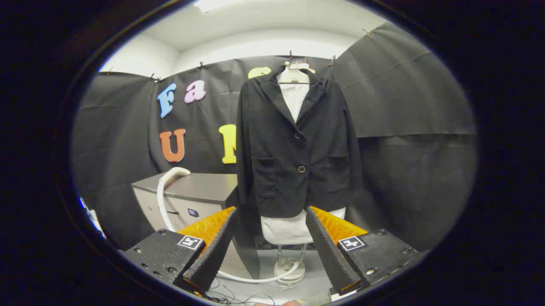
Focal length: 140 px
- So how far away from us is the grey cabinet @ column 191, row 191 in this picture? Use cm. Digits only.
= 42
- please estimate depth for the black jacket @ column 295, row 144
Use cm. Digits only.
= 47
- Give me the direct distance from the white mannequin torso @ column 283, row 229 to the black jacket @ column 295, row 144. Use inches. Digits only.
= 16
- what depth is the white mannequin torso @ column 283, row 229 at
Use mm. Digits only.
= 501
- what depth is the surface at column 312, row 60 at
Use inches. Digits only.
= 35
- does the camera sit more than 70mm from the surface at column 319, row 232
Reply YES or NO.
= YES
